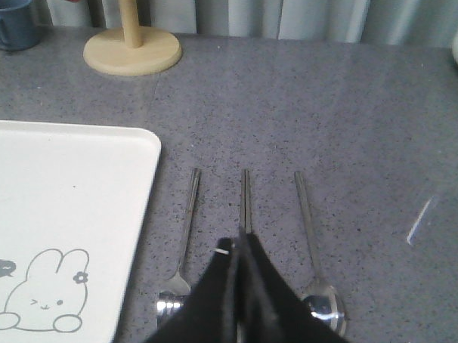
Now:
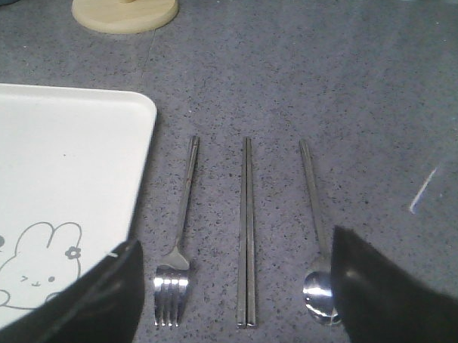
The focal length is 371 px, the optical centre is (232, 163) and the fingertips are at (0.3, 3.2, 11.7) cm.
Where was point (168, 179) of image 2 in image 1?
[171, 208]
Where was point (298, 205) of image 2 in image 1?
[294, 233]
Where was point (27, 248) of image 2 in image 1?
[37, 273]
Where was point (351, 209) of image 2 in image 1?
[344, 236]
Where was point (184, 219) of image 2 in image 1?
[186, 246]
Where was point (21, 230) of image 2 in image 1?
[32, 257]
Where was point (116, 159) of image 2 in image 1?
[123, 190]
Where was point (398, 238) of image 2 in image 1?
[389, 263]
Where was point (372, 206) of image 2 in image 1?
[364, 233]
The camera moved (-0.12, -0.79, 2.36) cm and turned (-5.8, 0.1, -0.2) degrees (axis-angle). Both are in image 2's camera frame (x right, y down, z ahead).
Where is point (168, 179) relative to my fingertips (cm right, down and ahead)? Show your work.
Same point in image 1: (171, 208)
Lens distortion: small
Without the rotation = (171, 208) rotated by (5.8, -0.1, 0.2) degrees = (171, 170)
Shift in y = 170 - 179 = -9 px, too small to triangulate
Estimated depth: about 34.5 cm
Right of the camera = (x - centre x) * depth / focal length = (168 - 232) * 34.5 / 371 = -6.0 cm
Down from the camera = (y - centre y) * depth / focal length = (179 - 163) * 34.5 / 371 = 1.5 cm
Offset = (right, down, depth) - fingertips = (-6.0, 1.5, 34.5) - (0.3, 3.2, 11.7) = (-6.3, -1.7, 22.8) cm
Between the fingers? no
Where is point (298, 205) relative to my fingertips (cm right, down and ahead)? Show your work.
Same point in image 1: (294, 233)
Lens distortion: small, but the point shifts too little to triangulate reliably
Estimated depth: about 33.2 cm
Right of the camera = (x - centre x) * depth / focal length = (298 - 232) * 33.2 / 371 = 5.9 cm
Down from the camera = (y - centre y) * depth / focal length = (205 - 163) * 33.2 / 371 = 3.8 cm
Offset = (right, down, depth) - fingertips = (5.9, 3.8, 33.2) - (0.3, 3.2, 11.7) = (5.6, 0.6, 21.5) cm
Between the fingers? no
